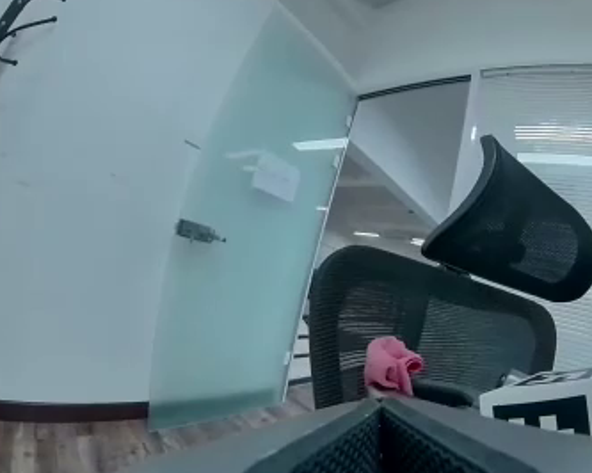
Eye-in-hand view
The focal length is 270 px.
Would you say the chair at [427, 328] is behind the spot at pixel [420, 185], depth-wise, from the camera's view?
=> No.
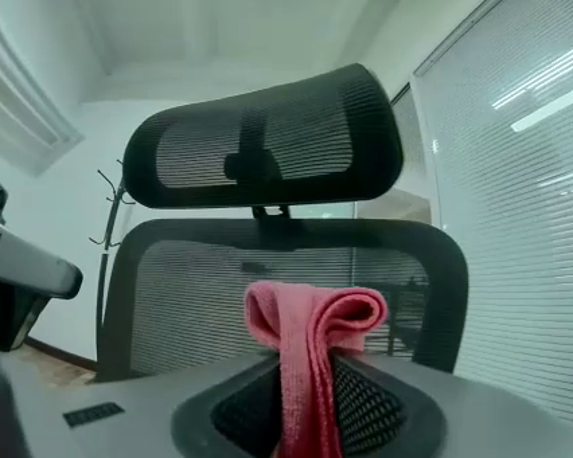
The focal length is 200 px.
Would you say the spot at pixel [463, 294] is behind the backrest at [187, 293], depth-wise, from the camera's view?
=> No.
